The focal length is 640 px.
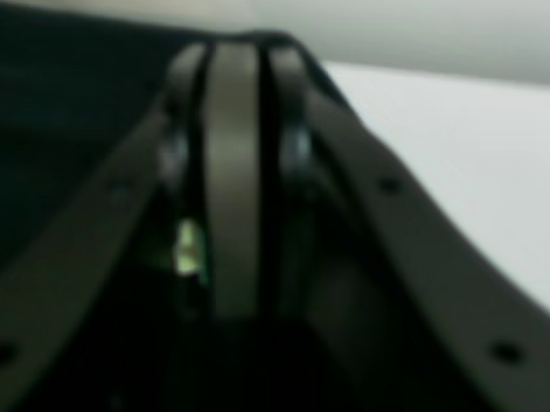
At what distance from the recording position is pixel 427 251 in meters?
0.07

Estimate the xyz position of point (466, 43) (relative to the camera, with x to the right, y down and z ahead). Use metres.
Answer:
(0.191, -0.163, 0.630)

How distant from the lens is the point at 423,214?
8.0 cm

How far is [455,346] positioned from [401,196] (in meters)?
0.03

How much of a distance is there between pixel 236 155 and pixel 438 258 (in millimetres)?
35

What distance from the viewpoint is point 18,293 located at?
0.07m

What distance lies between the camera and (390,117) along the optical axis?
0.59m

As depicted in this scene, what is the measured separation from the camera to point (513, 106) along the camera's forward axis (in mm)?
568

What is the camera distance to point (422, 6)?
621 mm

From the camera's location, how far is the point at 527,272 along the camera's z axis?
0.47 metres

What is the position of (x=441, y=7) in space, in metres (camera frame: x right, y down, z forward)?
(0.163, -0.195, 0.613)

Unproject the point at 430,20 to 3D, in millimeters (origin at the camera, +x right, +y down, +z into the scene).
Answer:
(155, -186, 627)

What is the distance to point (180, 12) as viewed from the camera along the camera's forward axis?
0.76m

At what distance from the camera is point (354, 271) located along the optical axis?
0.08 meters
